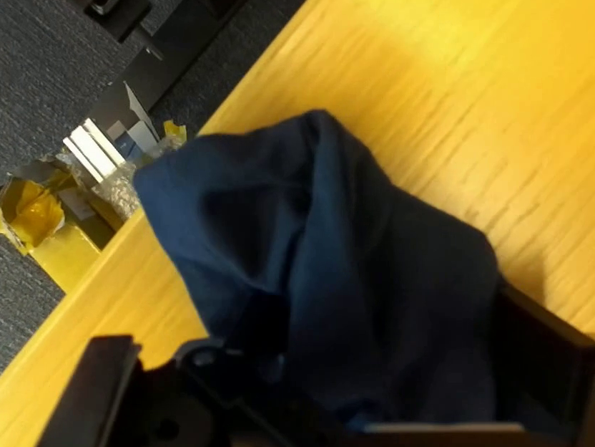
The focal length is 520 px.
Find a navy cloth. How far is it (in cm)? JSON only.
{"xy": [339, 277], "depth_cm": 13.0}
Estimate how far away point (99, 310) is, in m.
0.16
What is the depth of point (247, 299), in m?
0.14
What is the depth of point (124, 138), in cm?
60.5
